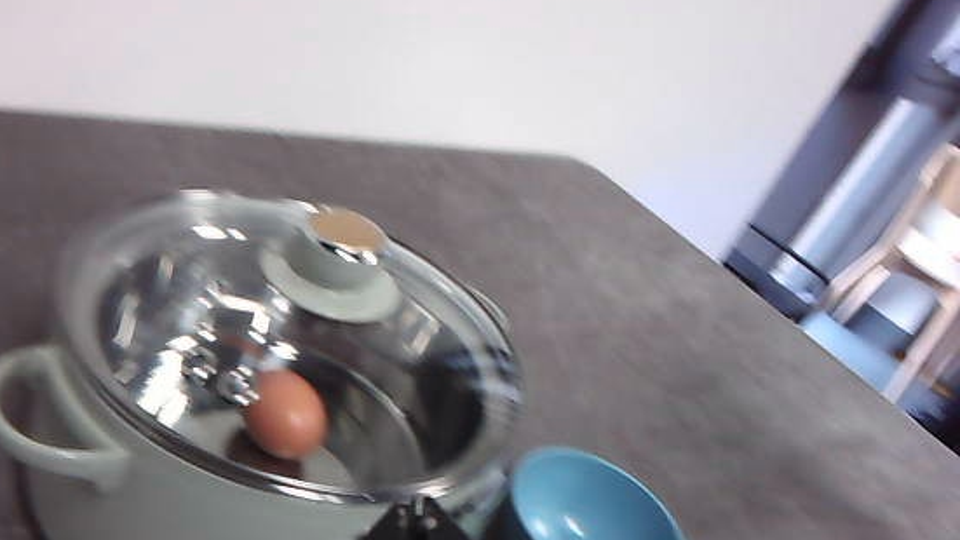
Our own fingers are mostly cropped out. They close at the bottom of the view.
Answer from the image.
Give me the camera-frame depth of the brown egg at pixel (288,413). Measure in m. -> 0.436 m.
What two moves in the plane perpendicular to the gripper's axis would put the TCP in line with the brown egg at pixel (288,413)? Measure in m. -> 0.070 m left, then 0.107 m down.
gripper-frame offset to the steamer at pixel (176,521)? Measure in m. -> 0.098 m left, then 0.103 m down, then 0.168 m forward.
